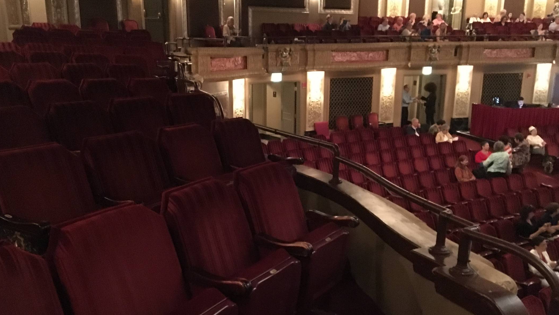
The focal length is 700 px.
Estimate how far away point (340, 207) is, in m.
4.332
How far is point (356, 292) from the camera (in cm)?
413.2
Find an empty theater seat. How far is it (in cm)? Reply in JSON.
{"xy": [143, 307], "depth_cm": 309.7}
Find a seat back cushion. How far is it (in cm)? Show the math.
Position in the image: (117, 268)
Edge pixels: (54, 227), (175, 308)
Size in pixels = sqrt((175 - 54)^2 + (308 - 227)^2) = 146 px
Physical size: about 62.9 cm
Distance = focal length * physical size / size in pixels = 700 * 62.9 / 146 = 301.6 cm
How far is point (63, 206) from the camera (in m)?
3.695
